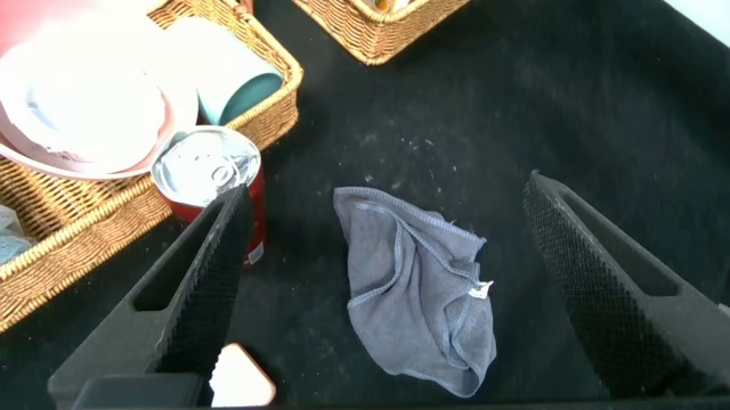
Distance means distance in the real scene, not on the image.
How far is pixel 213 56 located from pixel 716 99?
2.255ft

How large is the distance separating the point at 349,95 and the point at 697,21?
0.606m

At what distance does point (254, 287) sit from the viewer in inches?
12.68

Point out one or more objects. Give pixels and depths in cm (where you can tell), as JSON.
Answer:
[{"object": "tall red can", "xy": [211, 188]}, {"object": "grey cloth", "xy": [416, 285], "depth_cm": 31.9}, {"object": "pink bottle", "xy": [242, 380], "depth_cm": 26.9}]

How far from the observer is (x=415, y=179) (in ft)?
1.296

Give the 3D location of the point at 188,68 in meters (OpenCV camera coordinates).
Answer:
(-0.143, -0.114, 0.311)

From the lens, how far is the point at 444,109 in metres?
0.438

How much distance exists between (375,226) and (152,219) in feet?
0.637

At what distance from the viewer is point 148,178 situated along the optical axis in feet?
0.903

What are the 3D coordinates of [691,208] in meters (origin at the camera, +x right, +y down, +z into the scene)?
(0.414, 0.007, 0.452)

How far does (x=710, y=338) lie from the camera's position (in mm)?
66

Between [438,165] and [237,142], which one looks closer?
[237,142]

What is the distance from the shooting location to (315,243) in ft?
1.140

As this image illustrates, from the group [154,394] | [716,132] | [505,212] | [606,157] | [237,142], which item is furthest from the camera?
[716,132]

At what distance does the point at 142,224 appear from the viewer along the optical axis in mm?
313

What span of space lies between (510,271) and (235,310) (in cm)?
26.8

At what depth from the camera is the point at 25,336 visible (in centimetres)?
28.0

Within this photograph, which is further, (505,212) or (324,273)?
(505,212)
